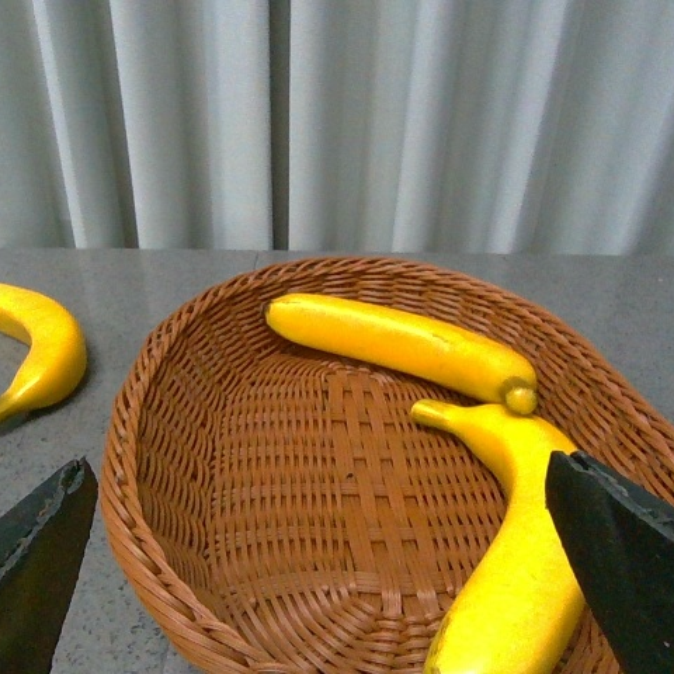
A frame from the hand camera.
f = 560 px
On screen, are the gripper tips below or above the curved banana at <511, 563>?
above

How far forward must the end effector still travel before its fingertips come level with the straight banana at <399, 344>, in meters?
approx. 0.24 meters

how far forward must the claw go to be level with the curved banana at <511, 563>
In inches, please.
approx. 3 inches

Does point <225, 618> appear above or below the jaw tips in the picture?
below

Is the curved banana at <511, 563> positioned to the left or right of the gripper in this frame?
right

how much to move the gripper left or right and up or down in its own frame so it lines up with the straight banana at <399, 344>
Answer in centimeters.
right: 8 centimeters and down: 11 centimeters

